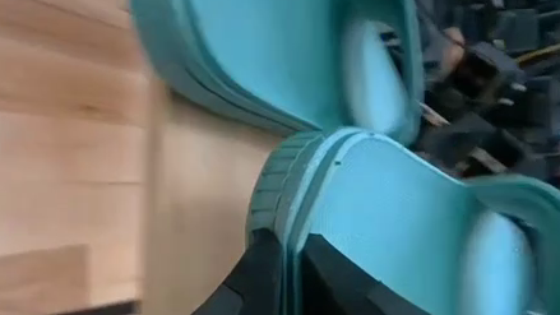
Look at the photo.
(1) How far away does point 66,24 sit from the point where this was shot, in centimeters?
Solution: 29 centimeters.
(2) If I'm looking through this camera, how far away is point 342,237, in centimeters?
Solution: That's 13 centimeters.
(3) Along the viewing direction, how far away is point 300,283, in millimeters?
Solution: 90 millimeters.
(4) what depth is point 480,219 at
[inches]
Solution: That's 7 inches.
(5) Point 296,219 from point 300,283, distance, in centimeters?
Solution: Best guess: 2 centimeters.
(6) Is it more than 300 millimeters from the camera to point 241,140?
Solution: no
